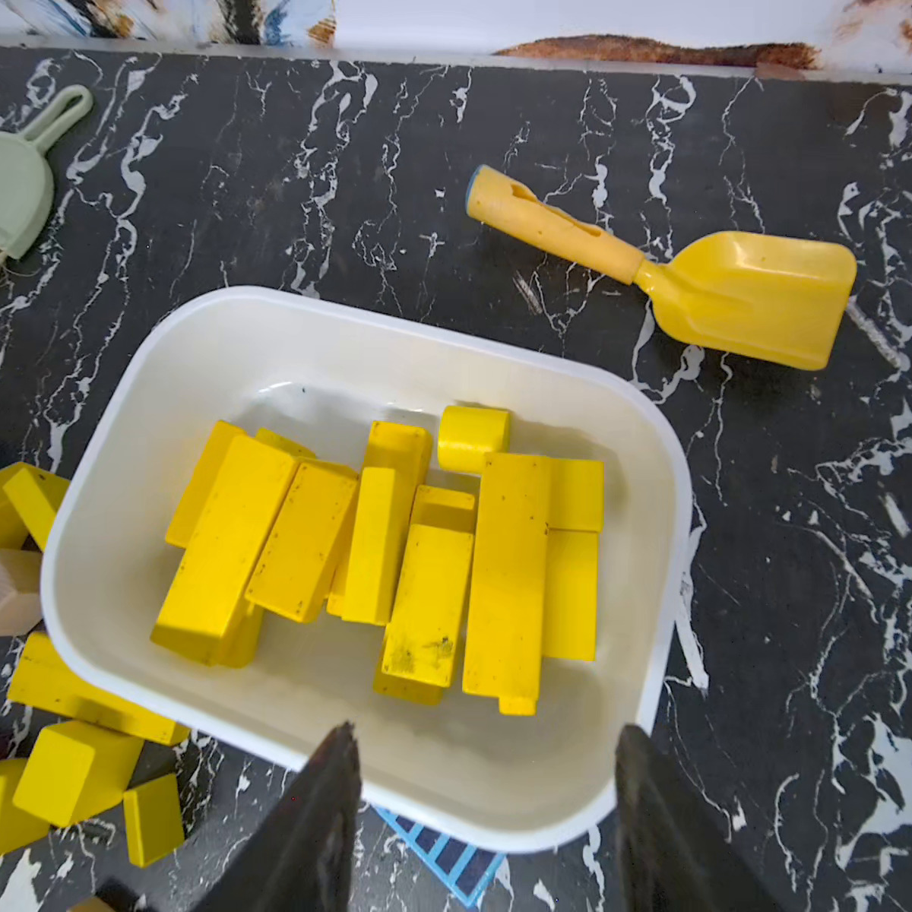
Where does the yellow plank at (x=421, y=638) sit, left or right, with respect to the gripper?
left
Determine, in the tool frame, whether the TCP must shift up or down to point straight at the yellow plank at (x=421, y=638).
down
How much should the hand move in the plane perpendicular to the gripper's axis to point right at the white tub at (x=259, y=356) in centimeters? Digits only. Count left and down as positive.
11.7, -1.7
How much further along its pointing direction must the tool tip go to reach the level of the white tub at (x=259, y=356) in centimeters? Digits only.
18.9
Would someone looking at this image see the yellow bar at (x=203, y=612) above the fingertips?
yes
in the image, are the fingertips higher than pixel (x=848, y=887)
yes
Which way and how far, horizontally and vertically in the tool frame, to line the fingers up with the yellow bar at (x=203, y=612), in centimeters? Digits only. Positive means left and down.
12.1, 6.1
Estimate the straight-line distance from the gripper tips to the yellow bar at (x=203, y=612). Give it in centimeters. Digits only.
17.0
